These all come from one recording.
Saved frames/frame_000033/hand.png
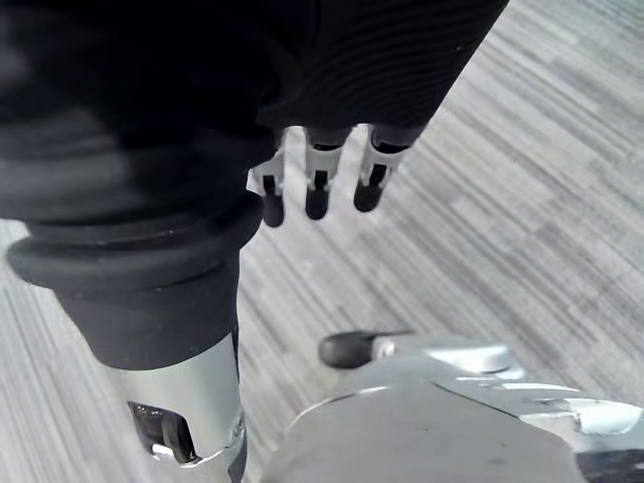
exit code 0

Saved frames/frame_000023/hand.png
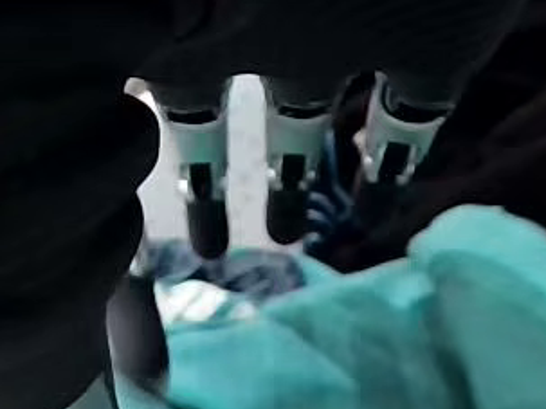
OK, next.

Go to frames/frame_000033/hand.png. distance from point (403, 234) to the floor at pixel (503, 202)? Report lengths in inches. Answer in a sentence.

Measured in 3D, the distance from point (403, 234) to the floor at pixel (503, 202) is 7.0 inches.

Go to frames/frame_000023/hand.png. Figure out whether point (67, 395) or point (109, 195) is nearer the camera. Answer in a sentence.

Looking at point (109, 195) and point (67, 395), what sits nearer the lens is point (109, 195).

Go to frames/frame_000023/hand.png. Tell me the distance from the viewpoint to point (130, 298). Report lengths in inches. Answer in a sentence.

Point (130, 298) sits 5.8 inches from the camera.

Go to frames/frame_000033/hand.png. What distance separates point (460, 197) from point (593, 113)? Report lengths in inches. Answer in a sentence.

Measured in 3D, the distance from point (460, 197) to point (593, 113) is 11.1 inches.

